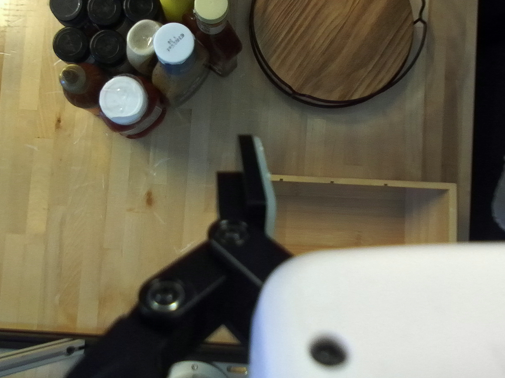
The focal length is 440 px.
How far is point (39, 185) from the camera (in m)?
0.64
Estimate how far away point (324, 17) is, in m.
0.63
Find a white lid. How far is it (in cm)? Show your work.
Location: (122, 96)
Edges: (106, 83), (140, 117)
Apparent size = sqrt((140 - 106)^2 + (117 - 83)^2) = 48 px
True size ≈ 5.5 cm
Depth = focal length * true size / apparent size = 440 * 5.5 / 48 = 50.4 cm
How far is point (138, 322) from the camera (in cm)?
9.9
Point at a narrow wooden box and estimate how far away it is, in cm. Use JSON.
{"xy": [337, 212], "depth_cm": 62.7}
